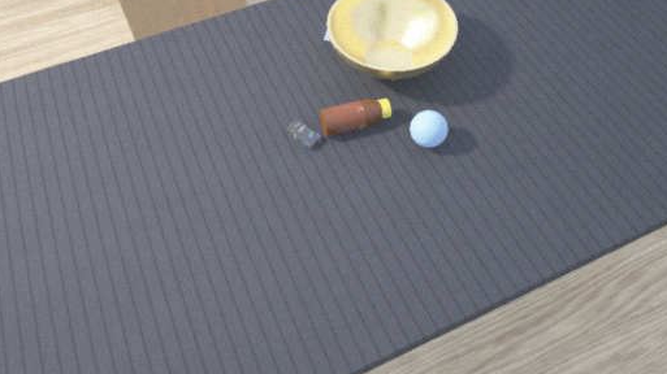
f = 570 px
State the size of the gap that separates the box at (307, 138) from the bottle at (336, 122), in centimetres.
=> 0.7 cm
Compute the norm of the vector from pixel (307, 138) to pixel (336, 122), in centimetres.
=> 5.2 cm
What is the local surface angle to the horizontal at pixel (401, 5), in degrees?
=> 54°
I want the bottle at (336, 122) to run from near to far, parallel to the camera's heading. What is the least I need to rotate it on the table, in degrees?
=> 74°
